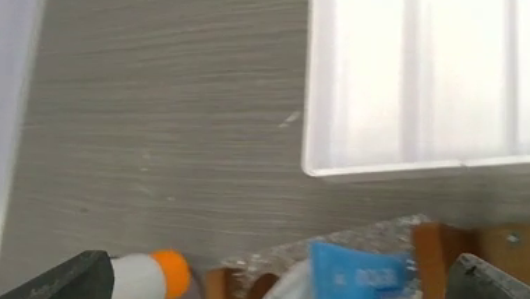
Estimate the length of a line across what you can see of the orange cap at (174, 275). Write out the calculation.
True size ≈ 2.5 cm
Opposite edges: (166, 251), (181, 296)
Size in pixels = √((181 - 166)² + (296 - 251)²) = 47 px
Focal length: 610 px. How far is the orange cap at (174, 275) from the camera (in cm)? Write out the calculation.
Distance = focal length × true size / size in pixels = 610 × 2.5 / 47 = 32.4 cm
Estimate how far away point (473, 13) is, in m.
0.493
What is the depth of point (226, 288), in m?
0.460
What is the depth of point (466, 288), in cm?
13.2
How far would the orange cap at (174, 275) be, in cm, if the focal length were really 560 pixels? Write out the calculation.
Distance = focal length × true size / size in pixels = 560 × 2.5 / 47 = 29.8 cm
